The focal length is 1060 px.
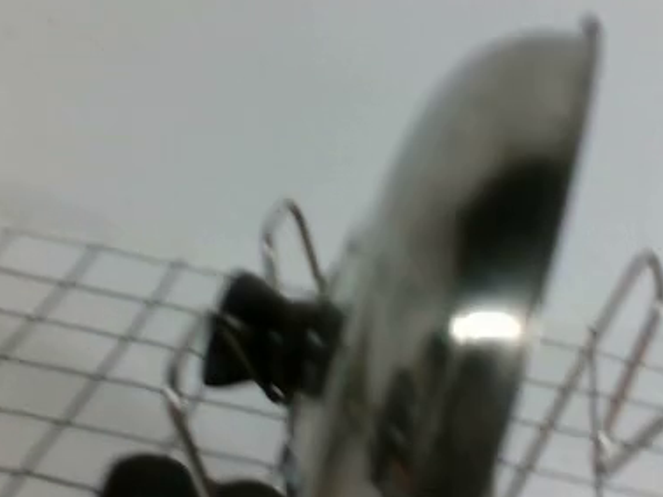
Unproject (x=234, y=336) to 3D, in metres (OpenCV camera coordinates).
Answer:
(-0.030, 0.027, 0.328)

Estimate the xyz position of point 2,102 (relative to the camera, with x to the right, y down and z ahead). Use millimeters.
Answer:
(-178, -78, 592)

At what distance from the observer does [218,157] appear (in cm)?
59.2

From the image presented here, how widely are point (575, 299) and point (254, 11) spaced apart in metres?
0.24

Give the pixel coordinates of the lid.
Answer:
(445,392)

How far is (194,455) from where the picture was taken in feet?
1.65

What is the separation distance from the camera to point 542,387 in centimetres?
62.0

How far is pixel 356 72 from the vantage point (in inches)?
21.90

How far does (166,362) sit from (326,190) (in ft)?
0.42

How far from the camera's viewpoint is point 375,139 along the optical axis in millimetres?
576

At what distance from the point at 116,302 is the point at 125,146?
0.09m

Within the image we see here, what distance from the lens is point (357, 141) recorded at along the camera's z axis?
577 mm

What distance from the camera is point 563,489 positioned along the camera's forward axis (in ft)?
1.78

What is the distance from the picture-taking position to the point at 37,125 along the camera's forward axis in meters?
0.60

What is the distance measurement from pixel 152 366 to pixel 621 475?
0.26 meters
